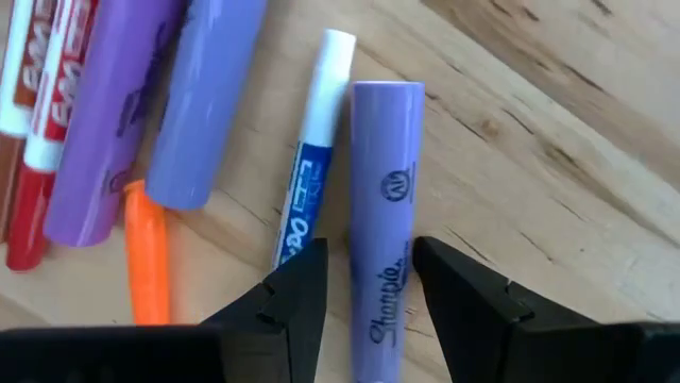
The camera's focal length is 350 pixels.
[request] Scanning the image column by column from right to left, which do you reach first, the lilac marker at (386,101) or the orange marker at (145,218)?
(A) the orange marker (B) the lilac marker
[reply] (B)
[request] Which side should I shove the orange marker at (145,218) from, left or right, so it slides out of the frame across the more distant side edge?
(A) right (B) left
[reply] (B)
